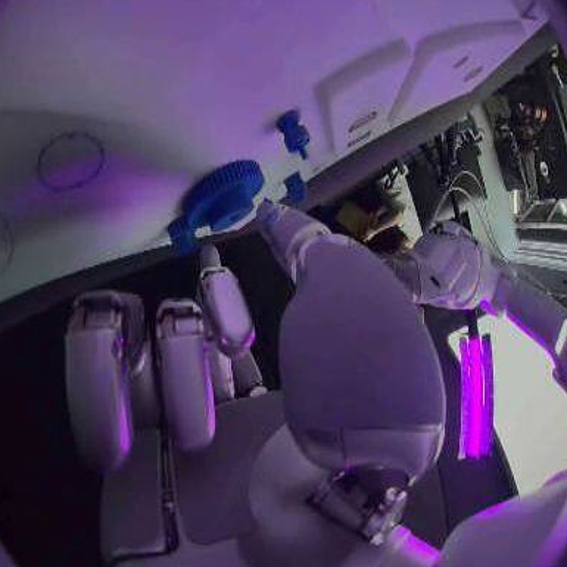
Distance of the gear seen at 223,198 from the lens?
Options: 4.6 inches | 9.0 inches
4.6 inches
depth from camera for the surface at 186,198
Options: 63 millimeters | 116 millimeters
116 millimeters
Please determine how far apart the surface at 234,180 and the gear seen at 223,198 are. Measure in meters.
0.013 meters
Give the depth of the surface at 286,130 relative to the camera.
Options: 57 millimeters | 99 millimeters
99 millimeters
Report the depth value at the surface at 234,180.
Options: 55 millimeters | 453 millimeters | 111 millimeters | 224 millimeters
111 millimeters
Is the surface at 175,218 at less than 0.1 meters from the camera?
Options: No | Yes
No
